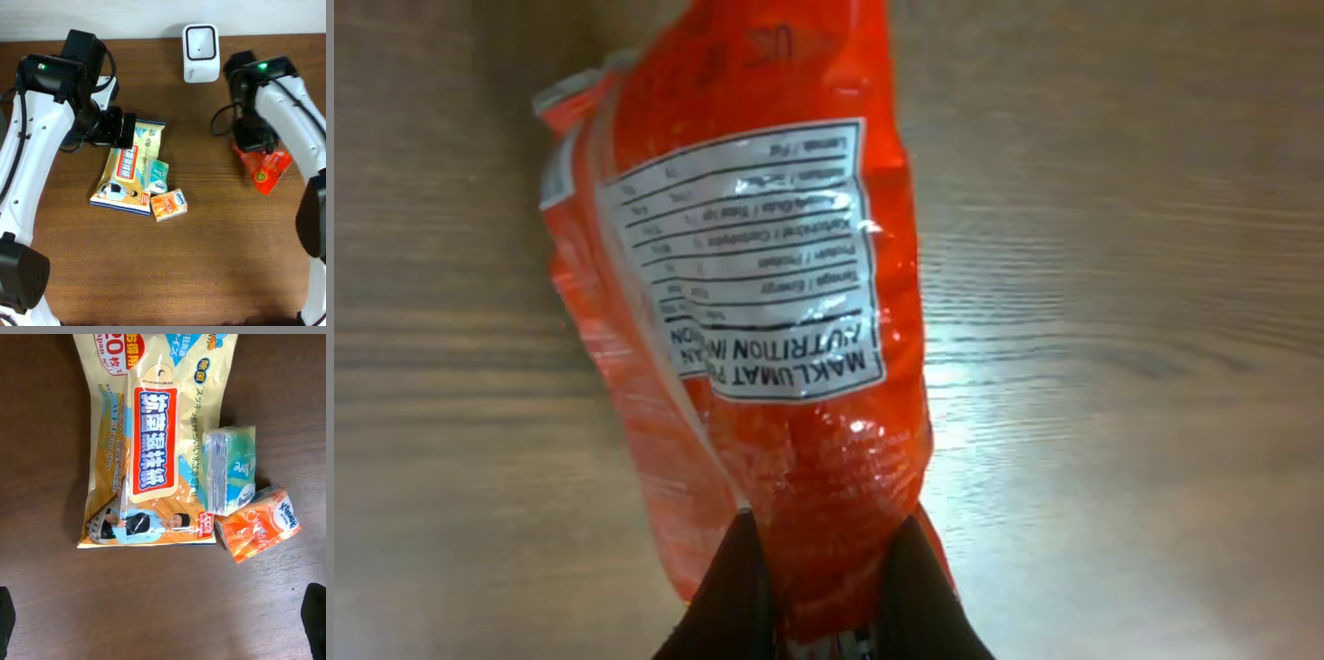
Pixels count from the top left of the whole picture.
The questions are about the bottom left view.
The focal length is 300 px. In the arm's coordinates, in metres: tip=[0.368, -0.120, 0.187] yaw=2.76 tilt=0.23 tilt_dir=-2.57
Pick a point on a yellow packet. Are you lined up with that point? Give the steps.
Yellow packet: pixel (155, 433)
Spot straight below the gripper: (134, 489)
Offset right in the image ~ 0.018 m
Offset up in the image ~ 0.044 m
Image right, in the arm's axes = (cos(yaw), sin(yaw)) = (cos(2.76), sin(2.76)) = (-0.928, 0.372)
Image up, in the arm's axes = (-sin(yaw), cos(yaw)) = (-0.372, -0.928)
Move = offset right * image right + offset up * image up = 0.018 * (-0.928, 0.372) + 0.044 * (-0.372, -0.928) = (-0.033, -0.034) m
Target = tip + move = (0.368, -0.120) + (-0.033, -0.034) = (0.335, -0.154) m
Length of the move = sqrt((-0.033)**2 + (-0.034)**2) = 0.047 m
Lined up (within 0.02 m)? 0.047 >= 0.02, so no
